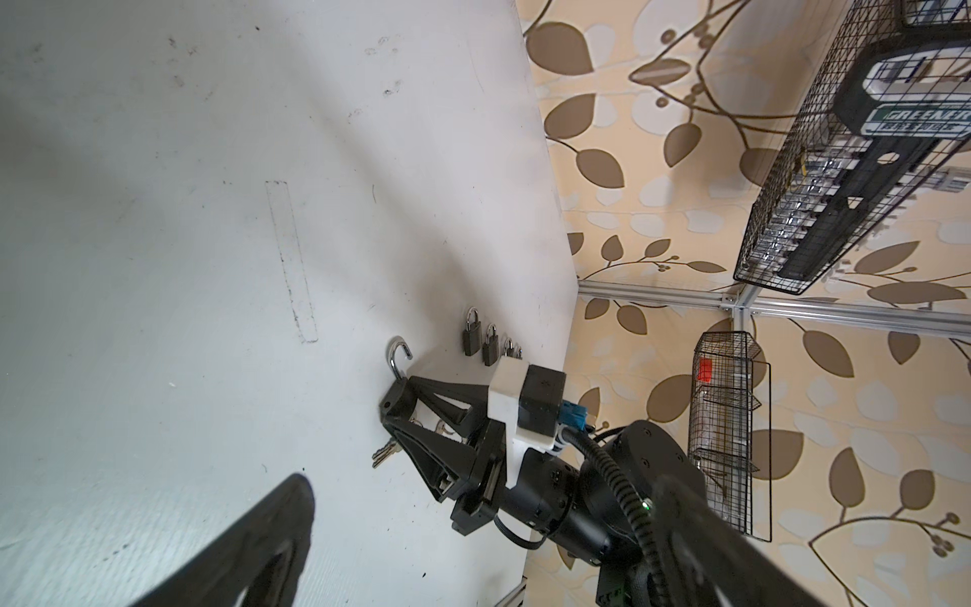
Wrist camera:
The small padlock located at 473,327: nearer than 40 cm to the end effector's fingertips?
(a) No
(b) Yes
b
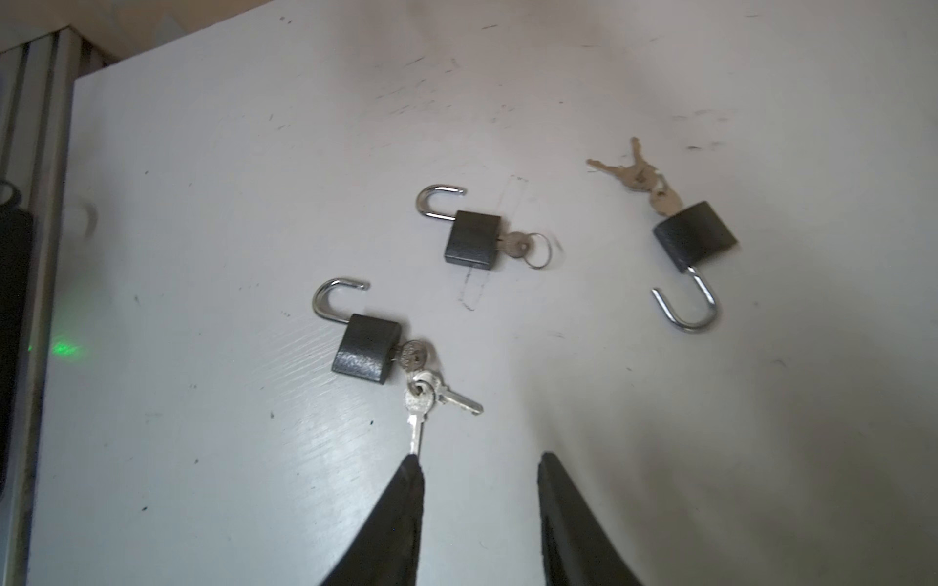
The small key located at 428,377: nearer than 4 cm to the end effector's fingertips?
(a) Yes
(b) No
b
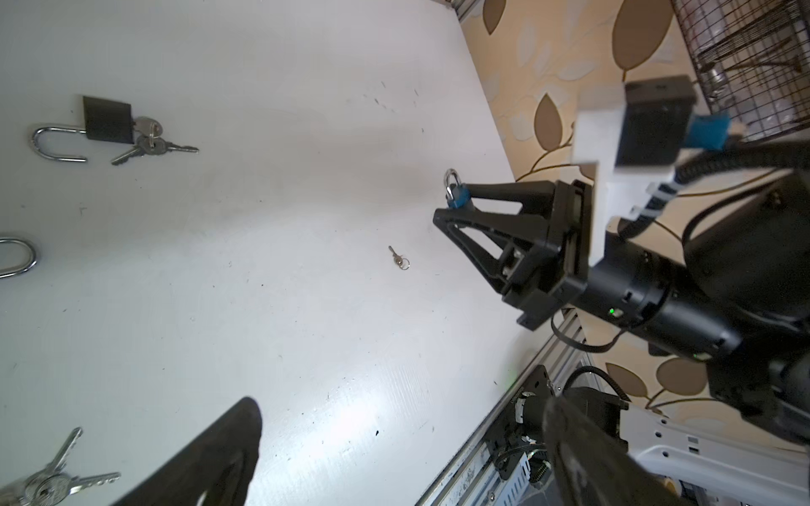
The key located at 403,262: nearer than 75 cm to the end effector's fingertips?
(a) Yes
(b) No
a
